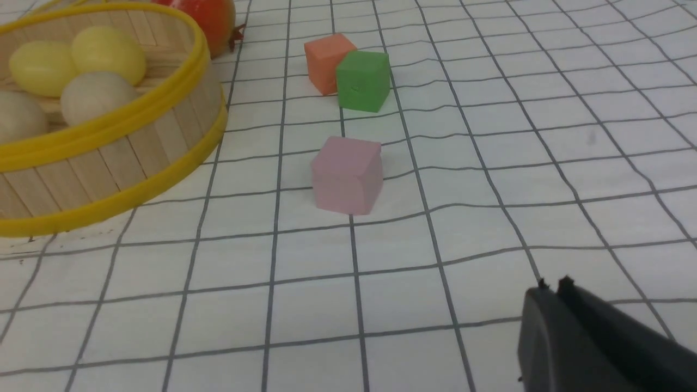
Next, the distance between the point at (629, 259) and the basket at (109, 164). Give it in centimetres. It's about 31.9 centimetres.
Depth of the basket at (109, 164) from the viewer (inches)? It's roughly 12.6 inches from the lens.
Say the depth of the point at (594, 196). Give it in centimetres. Roughly 31.5 centimetres from the viewpoint.
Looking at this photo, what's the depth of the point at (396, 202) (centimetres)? Its depth is about 33.2 centimetres.
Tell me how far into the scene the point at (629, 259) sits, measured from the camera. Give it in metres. The point at (629, 259) sits about 0.277 metres away.
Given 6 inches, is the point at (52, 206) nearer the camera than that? nope
